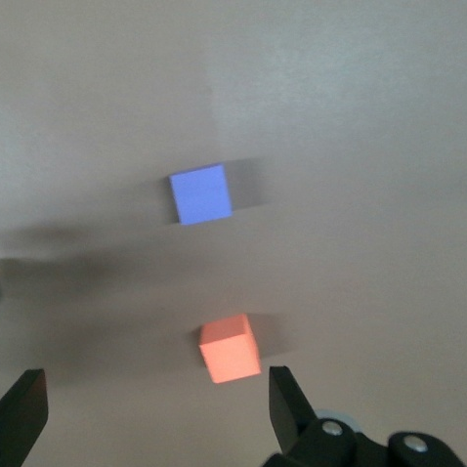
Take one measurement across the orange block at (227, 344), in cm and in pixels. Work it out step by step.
Physical span ≈ 8.1 cm
Endpoints: (221, 319), (237, 379)
Span in the image = √((237 - 221)² + (379 - 319)²) = 62 px
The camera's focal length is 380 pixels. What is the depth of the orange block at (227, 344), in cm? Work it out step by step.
Depth = focal length · physical span / span in the image = 380 · 8.1 / 62 = 49.6 cm
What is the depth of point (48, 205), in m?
0.523
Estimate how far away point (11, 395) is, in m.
0.127
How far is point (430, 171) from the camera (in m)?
0.454
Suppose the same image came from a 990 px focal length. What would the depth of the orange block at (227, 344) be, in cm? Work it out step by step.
Depth = focal length · physical span / span in the image = 990 · 8.1 / 62 = 129.3 cm
